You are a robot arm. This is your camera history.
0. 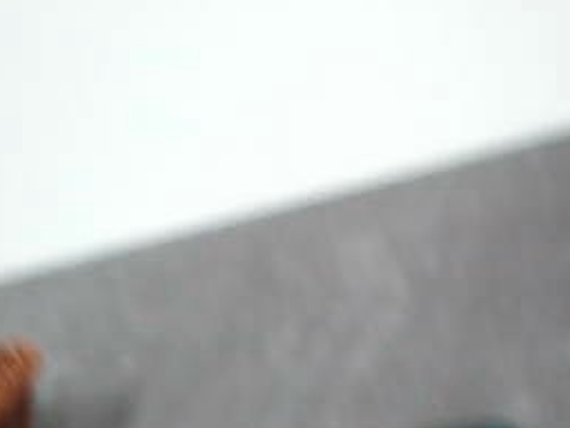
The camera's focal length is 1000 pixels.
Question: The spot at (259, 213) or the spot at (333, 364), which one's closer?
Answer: the spot at (333, 364)

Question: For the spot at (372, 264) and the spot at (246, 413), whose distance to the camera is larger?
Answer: the spot at (372, 264)

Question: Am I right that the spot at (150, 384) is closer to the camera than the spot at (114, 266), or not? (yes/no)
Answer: yes

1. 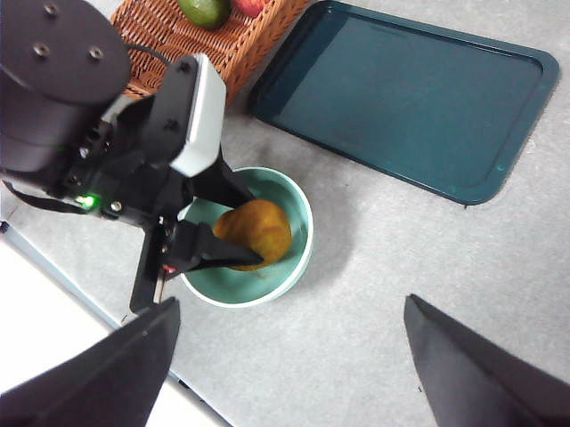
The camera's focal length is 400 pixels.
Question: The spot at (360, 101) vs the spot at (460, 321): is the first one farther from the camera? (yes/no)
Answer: yes

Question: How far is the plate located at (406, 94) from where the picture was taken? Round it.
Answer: 39 cm

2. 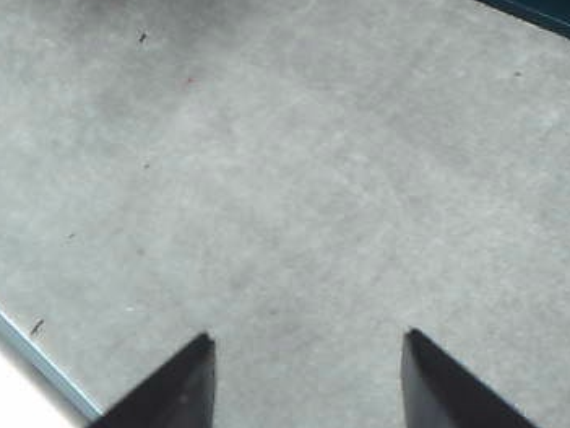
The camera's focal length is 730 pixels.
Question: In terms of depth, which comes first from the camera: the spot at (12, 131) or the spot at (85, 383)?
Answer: the spot at (85, 383)

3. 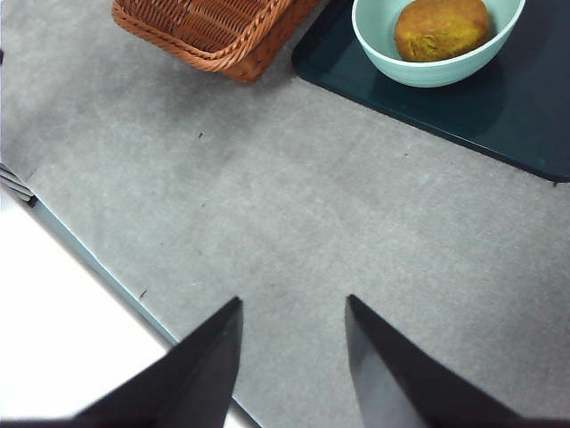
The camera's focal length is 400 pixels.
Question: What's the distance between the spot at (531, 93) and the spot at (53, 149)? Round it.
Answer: 47 cm

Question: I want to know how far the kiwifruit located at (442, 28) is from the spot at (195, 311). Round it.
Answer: 29 cm

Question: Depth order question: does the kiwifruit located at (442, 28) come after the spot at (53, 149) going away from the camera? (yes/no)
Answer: no

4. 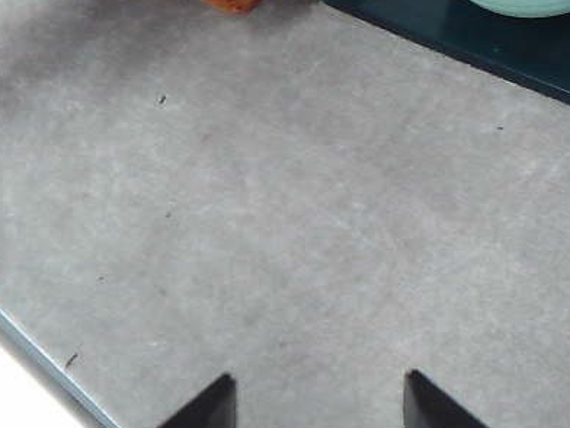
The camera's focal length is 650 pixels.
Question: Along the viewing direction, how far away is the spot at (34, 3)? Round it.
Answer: 48 cm

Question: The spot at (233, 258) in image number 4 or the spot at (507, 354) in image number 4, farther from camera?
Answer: the spot at (233, 258) in image number 4

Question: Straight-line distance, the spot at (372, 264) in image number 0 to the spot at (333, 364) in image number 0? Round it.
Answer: 12 cm

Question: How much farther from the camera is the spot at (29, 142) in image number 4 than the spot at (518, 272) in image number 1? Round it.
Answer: 11 cm

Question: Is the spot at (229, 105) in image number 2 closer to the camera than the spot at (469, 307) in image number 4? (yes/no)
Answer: no

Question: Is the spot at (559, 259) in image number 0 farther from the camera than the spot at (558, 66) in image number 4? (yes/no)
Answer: yes

